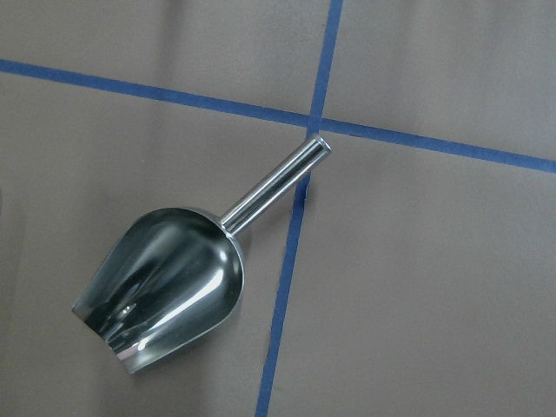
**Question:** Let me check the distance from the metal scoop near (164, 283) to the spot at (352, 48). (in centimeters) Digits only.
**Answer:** 24.0

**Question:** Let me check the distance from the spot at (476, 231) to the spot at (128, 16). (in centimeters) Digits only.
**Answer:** 33.6

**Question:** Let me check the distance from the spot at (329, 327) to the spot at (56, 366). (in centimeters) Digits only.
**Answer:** 22.9

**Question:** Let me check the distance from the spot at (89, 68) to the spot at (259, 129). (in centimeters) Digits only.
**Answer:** 14.6

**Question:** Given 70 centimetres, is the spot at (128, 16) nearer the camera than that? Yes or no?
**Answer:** yes

